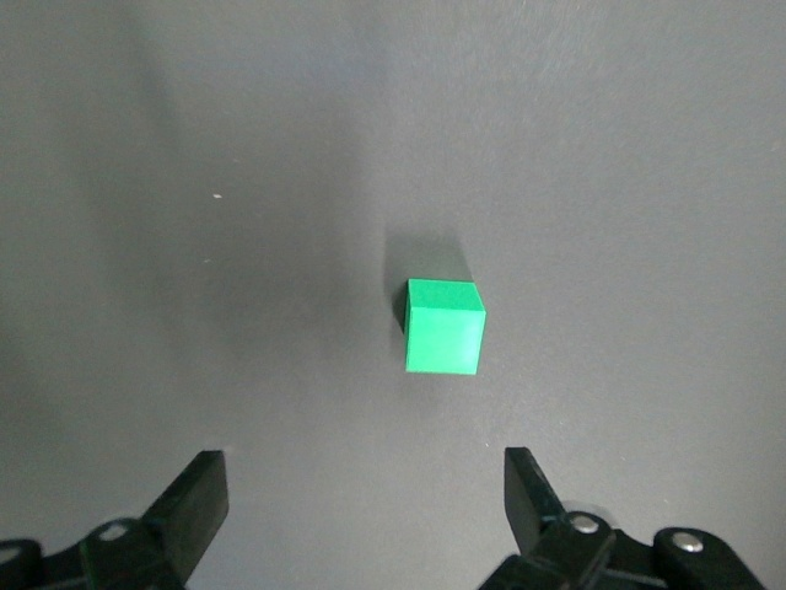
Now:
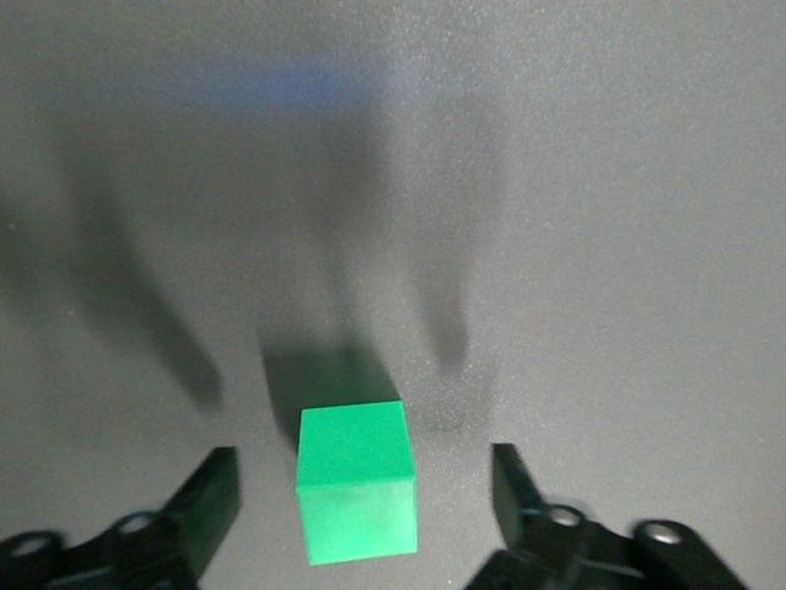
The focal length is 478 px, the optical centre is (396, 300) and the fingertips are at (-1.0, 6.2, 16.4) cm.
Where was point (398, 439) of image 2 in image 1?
[473, 296]
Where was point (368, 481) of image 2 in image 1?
[455, 310]
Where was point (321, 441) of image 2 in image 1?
[423, 291]
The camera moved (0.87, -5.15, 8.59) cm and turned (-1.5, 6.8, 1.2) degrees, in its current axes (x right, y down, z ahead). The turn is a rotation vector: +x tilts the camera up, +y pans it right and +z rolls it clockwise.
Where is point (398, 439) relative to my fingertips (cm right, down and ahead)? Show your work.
Match in image 1: (473, 296)
Lens distortion: small
Corrected for the turn = (473, 296) rotated by (1.5, -6.8, -1.2) degrees = (415, 283)
Disparity in y = 283 - 439 = -156 px
Pixels from centre = 283 - 300 = -17 px
Depth = (focal length × move down - pixels from centre × move ahead) / disparity = (478 × (-5.15) - (-17) × 8.59) / (-156) = (-2461.7 - (-146.03)) / (-156) = -2315.67 / (-156) = 14.8 cm
Right of the camera = (x - centre x) × depth / focal length = (398 - 396) × 14.8 / 478 = 0.1 cm
Down from the camera = (y - centre y) × depth / focal length = (439 - 300) × 14.8 / 478 = 4.3 cm
From the fingertips = (right, down, depth) - fingertips = (0.1, 4.3, 14.8) - (-1.0, 6.2, 16.4) = (1.1, -1.9, -1.6) cm
Between the fingers? no
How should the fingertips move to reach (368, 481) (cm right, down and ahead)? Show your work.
Match in image 1: (455, 310)
Lens distortion: small
Corrected for the turn = (455, 310) rotated by (1.5, -6.8, -1.2) degrees = (398, 297)
Disparity in y = 297 - 481 = -184 px
Pixels from centre = 297 - 300 = -3 px
Depth = (focal length × move down - pixels from centre × move ahead) / disparity = (478 × (-5.15) - (-3) × 8.59) / (-184) = (-2461.7 - (-25.77)) / (-184) = -2435.93 / (-184) = 13.2 cm
Right of the camera = (x - centre x) × depth / focal length = (368 - 396) × 13.2 / 478 = -0.8 cm
Down from the camera = (y - centre y) × depth / focal length = (481 - 300) × 13.2 / 478 = 5.0 cm
From the fingertips = (right, down, depth) - fingertips = (-0.8, 5.0, 13.2) - (-1.0, 6.2, 16.4) = (0.2, -1.2, -3.2) cm
Between the fingers? maybe
